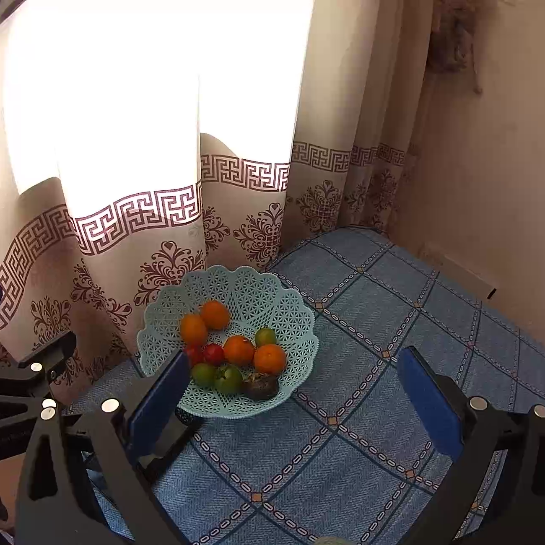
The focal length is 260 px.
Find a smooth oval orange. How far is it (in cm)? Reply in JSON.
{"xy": [269, 360], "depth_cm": 28.5}
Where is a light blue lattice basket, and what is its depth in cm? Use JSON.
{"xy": [255, 297], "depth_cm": 36.8}
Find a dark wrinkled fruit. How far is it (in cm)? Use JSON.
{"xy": [258, 387], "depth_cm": 25.5}
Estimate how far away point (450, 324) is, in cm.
40.2
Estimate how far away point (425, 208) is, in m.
1.009
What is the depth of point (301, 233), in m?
0.614
